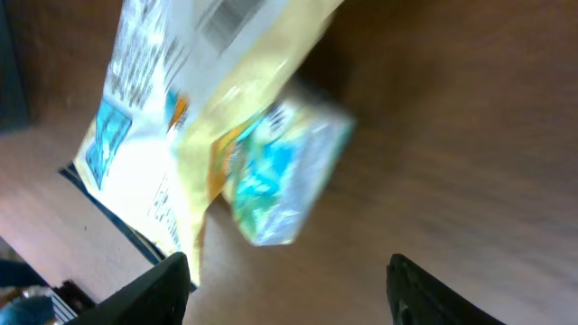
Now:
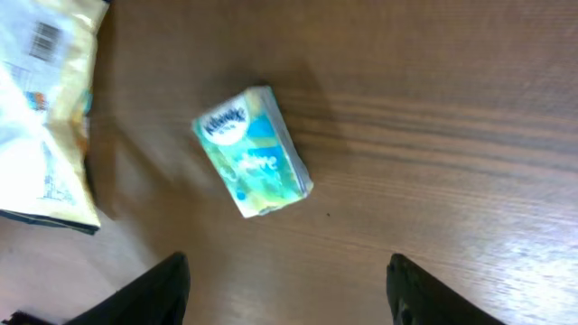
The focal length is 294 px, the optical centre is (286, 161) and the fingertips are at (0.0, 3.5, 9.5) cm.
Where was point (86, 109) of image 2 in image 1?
[245, 135]
